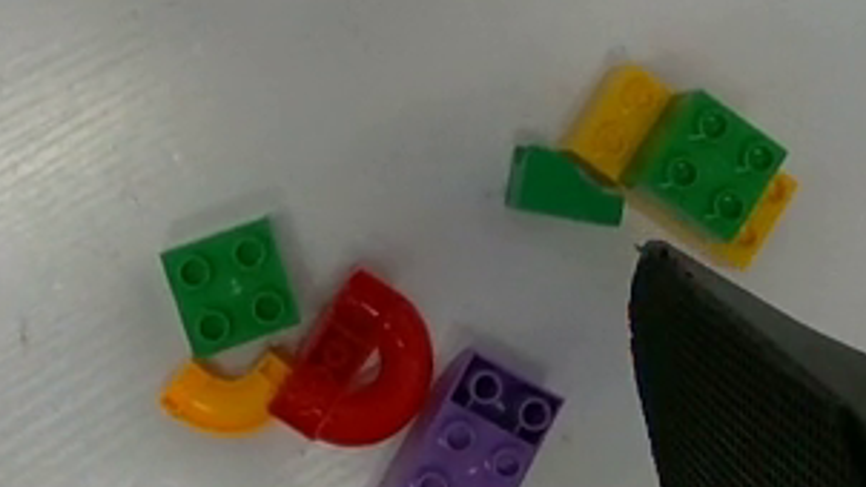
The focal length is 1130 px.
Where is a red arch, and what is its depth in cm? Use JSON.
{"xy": [357, 353], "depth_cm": 32.3}
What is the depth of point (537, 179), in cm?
33.0
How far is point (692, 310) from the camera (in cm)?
12.0
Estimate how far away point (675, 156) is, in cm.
30.8
